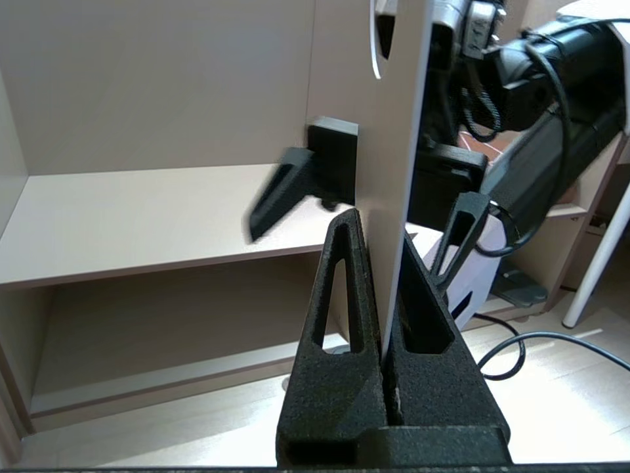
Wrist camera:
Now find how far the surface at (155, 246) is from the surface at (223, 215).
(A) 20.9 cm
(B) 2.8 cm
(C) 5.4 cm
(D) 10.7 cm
A
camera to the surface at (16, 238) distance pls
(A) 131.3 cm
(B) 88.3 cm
B
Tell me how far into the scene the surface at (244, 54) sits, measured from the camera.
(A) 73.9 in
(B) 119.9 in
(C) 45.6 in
C
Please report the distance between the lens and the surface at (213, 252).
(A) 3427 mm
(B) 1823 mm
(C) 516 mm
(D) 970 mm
D
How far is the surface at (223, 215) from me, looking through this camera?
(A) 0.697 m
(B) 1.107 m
B
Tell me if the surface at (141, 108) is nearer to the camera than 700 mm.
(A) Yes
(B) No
B
